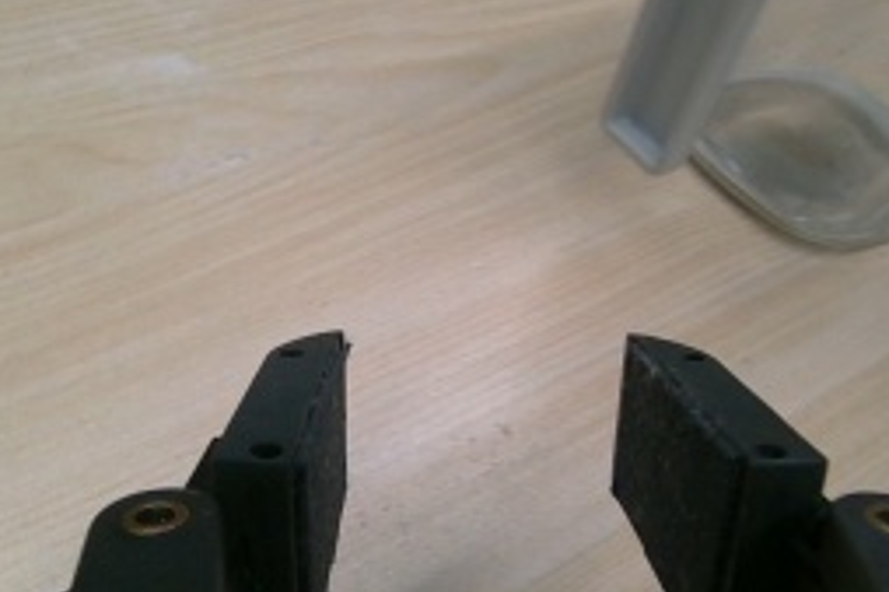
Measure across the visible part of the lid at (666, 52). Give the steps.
Actual span ≈ 2.1 cm
Endpoints: (634, 37), (722, 80)
Apparent span = sqrt((722 - 634)^2 + (80 - 37)^2) = 98 px
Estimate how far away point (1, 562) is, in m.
0.12
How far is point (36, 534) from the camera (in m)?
0.12
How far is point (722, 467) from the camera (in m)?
0.08
